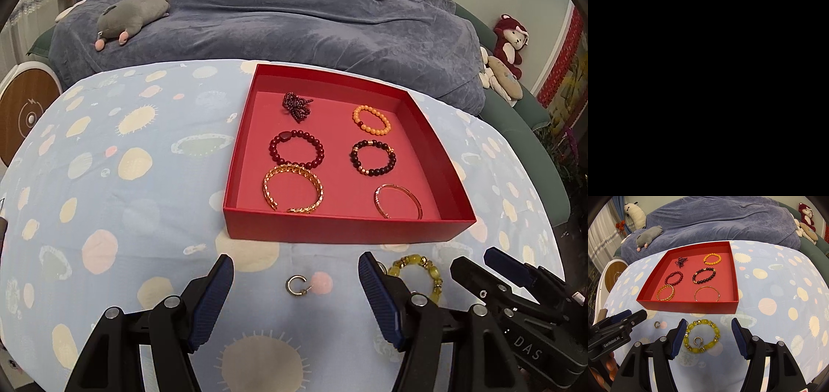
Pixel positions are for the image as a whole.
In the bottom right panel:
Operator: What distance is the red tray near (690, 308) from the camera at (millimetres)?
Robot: approximately 181 millimeters
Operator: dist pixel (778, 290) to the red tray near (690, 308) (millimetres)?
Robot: approximately 222 millimeters
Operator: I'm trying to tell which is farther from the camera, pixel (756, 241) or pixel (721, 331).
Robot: pixel (756, 241)
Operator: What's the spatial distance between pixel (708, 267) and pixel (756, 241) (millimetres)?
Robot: approximately 726 millimeters
